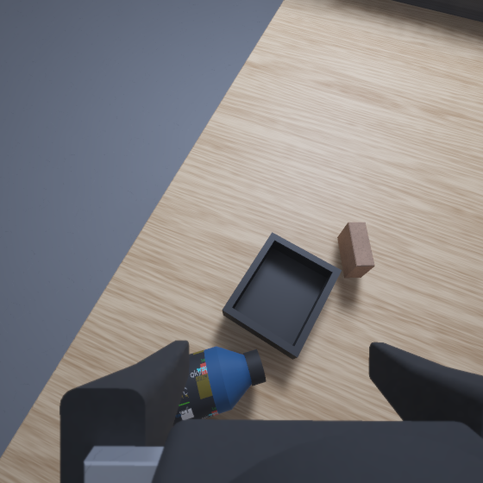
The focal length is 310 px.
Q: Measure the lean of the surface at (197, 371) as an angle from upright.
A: approximately 69°
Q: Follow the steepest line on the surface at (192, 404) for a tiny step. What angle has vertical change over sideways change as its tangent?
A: approximately 30°
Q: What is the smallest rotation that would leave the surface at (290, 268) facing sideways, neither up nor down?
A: approximately 90°
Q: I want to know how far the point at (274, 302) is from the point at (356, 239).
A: approximately 11.2 centimetres
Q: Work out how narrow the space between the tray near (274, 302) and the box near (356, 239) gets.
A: approximately 1.2 centimetres
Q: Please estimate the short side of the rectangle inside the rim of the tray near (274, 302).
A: approximately 7.2 centimetres
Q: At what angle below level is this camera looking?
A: approximately 65°
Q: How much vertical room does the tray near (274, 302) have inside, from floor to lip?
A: approximately 2.1 centimetres
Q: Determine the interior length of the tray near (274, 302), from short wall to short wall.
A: approximately 8.9 centimetres
